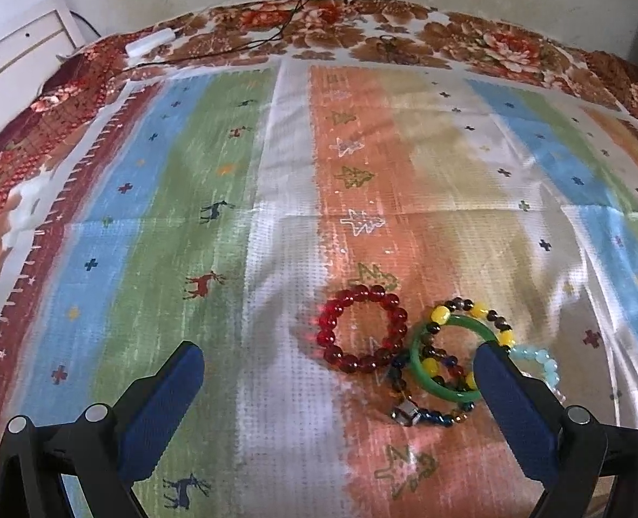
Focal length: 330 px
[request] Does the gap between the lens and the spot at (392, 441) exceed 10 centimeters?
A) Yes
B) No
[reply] A)
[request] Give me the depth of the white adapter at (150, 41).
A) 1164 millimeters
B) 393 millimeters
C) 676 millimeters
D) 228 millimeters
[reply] C)
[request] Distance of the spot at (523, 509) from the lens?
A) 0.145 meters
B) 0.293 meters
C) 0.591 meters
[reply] A)
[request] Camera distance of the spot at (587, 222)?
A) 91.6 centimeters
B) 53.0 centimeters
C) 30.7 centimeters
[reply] C)
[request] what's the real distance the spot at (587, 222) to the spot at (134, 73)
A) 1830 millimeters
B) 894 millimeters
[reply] B)
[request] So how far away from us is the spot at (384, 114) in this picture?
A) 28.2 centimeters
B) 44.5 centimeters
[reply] B)
